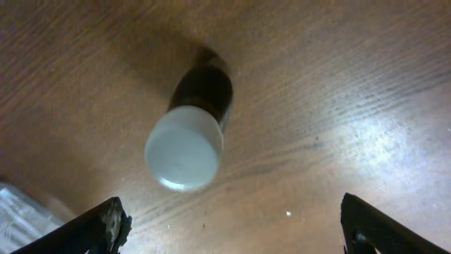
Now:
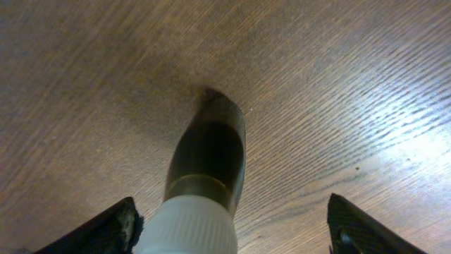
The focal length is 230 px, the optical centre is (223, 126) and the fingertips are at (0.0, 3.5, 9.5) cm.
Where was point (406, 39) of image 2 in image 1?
[370, 35]
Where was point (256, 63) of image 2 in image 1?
[250, 33]
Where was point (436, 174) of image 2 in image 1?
[373, 151]
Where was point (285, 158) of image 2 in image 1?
[261, 120]
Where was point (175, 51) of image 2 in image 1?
[183, 8]
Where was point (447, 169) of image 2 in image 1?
[382, 148]
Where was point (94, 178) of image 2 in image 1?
[85, 115]
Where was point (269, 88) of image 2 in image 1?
[257, 57]
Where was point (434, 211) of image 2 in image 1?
[368, 181]
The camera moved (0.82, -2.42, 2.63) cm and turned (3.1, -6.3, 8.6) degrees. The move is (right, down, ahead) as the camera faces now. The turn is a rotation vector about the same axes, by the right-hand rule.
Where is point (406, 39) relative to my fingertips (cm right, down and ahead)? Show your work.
In image 1: (370, 35)
Lens distortion: small, but the shift is too small to rely on once the turn is undone
Estimated depth ~ 13.5 cm
Right of the camera ~ 10.9 cm
Down from the camera ~ -5.1 cm
Offset = (right, down, depth) - fingertips = (10.9, -5.1, 13.5) - (0.0, 3.5, 9.5) = (10.9, -8.6, 4.0) cm
Would the fingertips close on that exact spot? no
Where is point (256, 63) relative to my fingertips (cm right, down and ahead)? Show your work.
In image 1: (250, 33)
Lens distortion: small
With the camera's turn undone = (250, 33) rotated by (-3.1, 6.3, -8.6) degrees = (262, 41)
Shift in y = 41 - 63 = -22 px
Pixels from centre = 41 - 126 = -85 px
Depth = (focal length * move down - pixels from centre * move ahead) / shift = (230 * (-2.42) - (-85) * 2.63) / (-22) = (-556.6 - (-223.55)) / (-22) = -333.05 / (-22) = 15.1 cm
Right of the camera = (x - centre x) * depth / focal length = (256 - 223) * 15.1 / 230 = 2.2 cm
Down from the camera = (y - centre y) * depth / focal length = (63 - 126) * 15.1 / 230 = -4.1 cm
Offset = (right, down, depth) - fingertips = (2.2, -4.1, 15.1) - (0.0, 3.5, 9.5) = (2.2, -7.6, 5.6) cm
Would the fingertips close on that exact spot? no
